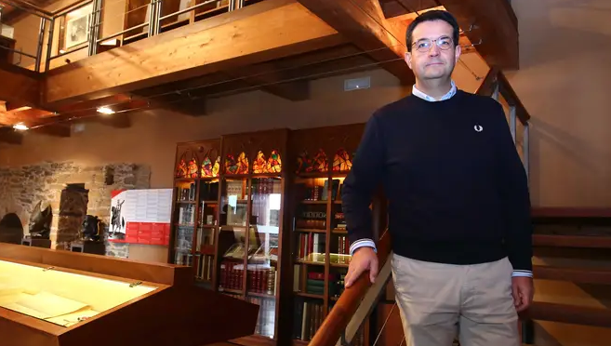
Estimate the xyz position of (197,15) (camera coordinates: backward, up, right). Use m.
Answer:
(-5.79, 2.00, -1.38)

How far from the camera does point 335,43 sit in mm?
3615

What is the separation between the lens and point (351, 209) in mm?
1536

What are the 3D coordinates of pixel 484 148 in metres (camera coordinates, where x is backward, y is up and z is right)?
(-1.46, 0.07, 0.53)

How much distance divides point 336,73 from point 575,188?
253cm

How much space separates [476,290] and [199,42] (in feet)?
11.9

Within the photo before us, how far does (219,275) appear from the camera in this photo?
5431 millimetres

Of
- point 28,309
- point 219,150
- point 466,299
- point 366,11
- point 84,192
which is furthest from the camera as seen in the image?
point 84,192

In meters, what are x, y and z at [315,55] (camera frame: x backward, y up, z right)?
(-4.56, 1.15, 0.09)

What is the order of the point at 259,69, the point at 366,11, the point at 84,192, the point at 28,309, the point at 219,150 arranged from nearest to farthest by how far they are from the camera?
the point at 28,309, the point at 366,11, the point at 259,69, the point at 219,150, the point at 84,192

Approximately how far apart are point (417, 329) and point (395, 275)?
17cm

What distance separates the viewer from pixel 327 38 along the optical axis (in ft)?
11.8

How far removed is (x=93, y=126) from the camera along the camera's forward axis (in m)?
7.57

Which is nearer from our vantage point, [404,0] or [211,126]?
[404,0]

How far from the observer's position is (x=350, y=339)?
134 centimetres

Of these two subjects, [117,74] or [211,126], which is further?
[211,126]

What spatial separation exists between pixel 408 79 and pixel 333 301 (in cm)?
239

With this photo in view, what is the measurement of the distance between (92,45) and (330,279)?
395 centimetres

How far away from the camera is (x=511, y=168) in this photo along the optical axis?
149cm

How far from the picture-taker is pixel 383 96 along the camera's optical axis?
5.03 m

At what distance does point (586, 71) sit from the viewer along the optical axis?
4.15m

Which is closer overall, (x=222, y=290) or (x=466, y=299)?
(x=466, y=299)

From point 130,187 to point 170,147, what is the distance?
93cm
